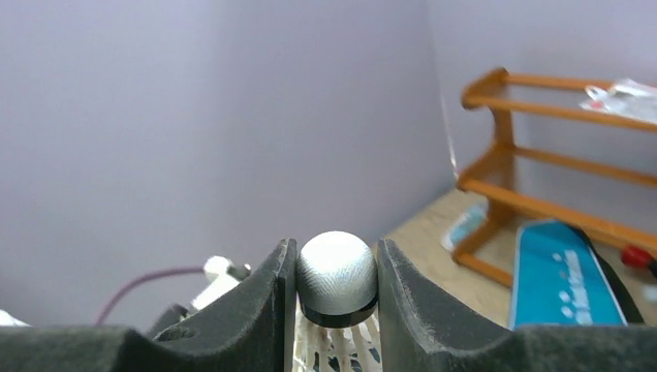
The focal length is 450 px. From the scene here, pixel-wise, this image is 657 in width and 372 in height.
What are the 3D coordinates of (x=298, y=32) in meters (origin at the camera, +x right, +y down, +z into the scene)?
(-0.051, -0.258, 0.765)

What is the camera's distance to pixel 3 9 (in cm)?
56.7

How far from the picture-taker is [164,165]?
71.8 cm

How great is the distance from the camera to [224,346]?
62 millimetres

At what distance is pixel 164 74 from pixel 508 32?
21.84 inches

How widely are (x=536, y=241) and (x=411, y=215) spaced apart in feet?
1.110

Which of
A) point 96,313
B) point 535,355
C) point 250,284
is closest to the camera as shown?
point 535,355

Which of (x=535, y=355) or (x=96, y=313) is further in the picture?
(x=96, y=313)

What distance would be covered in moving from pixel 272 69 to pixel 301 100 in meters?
0.077

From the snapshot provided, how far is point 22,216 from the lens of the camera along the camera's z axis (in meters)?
0.637

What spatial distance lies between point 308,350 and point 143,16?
0.630 m

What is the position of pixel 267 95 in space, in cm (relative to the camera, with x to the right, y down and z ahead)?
(-10.3, -15.3, 77.0)

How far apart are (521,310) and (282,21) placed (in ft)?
1.923

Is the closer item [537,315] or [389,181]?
[537,315]

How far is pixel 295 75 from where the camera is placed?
78.6 centimetres

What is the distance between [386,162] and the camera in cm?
94.8

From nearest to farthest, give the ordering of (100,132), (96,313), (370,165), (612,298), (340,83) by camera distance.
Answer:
(612,298) → (100,132) → (96,313) → (340,83) → (370,165)

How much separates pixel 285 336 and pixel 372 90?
817mm

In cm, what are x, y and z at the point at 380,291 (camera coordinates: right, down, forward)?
(1.4, 2.8, 11.9)

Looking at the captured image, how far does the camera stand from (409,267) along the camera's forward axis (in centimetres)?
11.5

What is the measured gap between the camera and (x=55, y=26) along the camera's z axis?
0.597 metres

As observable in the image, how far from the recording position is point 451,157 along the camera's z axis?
1.044m

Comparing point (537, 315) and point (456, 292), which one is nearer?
point (537, 315)
